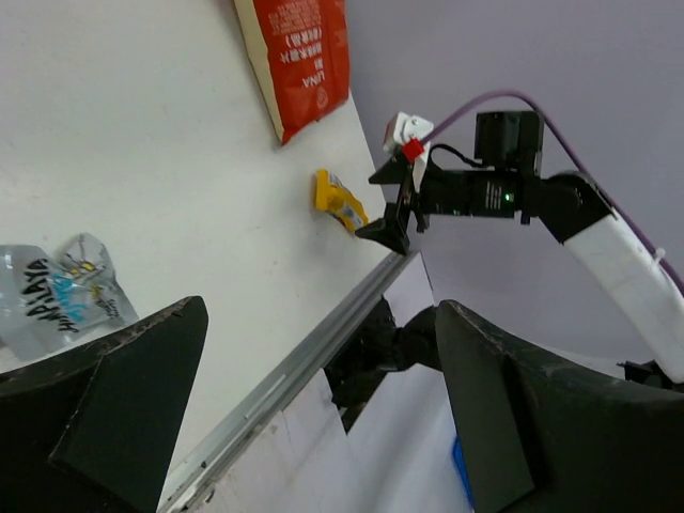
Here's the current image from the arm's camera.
point (124, 151) depth (from camera) (centimeters):
36.7
sensor-to-point (359, 278) distance (centimeters):
66.8
point (555, 131) vs point (95, 383) depth delta (centimeters):
56.0
point (468, 143) camera depth (centimeters):
72.4
